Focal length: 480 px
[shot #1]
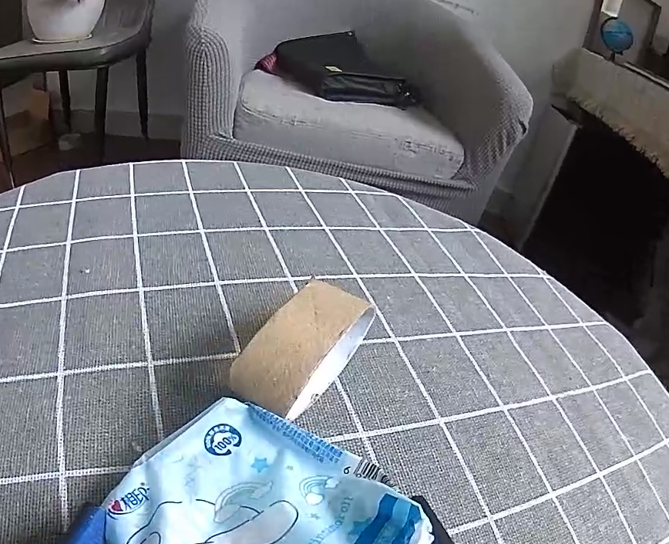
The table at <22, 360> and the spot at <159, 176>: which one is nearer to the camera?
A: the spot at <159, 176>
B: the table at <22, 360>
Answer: B
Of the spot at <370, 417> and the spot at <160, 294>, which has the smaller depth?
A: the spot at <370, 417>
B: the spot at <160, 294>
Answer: A
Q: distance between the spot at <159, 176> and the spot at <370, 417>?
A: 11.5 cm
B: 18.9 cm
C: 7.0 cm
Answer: B
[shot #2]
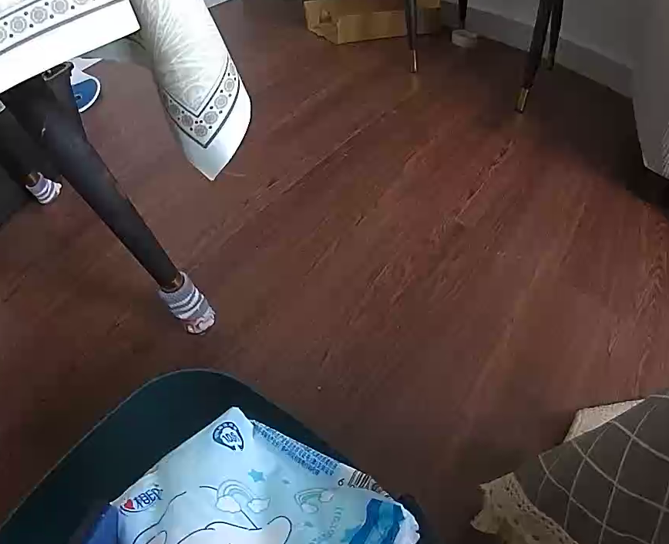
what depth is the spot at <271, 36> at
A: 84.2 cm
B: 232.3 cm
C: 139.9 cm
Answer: C
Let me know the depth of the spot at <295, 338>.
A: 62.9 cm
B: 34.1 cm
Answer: A
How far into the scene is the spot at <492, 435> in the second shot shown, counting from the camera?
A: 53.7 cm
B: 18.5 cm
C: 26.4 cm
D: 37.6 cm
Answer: A
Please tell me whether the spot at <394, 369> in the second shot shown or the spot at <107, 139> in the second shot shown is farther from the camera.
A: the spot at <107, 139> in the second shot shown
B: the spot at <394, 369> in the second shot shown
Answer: A
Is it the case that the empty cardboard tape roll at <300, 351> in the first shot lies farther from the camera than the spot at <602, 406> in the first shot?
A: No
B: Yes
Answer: A
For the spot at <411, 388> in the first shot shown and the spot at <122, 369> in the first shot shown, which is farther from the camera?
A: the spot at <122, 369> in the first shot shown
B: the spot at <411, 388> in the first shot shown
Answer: B
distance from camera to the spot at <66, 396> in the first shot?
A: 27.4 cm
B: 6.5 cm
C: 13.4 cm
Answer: C
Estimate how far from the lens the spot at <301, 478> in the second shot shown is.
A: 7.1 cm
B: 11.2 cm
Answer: B
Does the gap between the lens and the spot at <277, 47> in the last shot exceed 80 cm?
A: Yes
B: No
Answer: A
